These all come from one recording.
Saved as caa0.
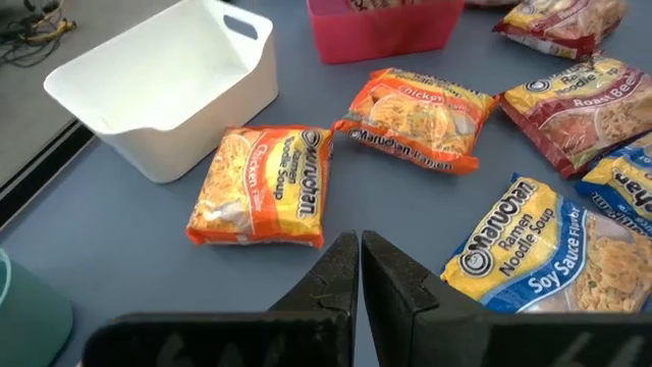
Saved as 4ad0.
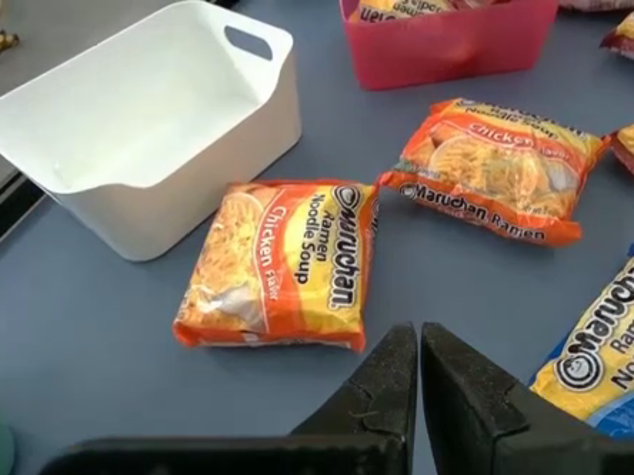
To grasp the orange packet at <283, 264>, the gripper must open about 11 cm.
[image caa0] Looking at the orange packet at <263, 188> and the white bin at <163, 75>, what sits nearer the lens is the orange packet.
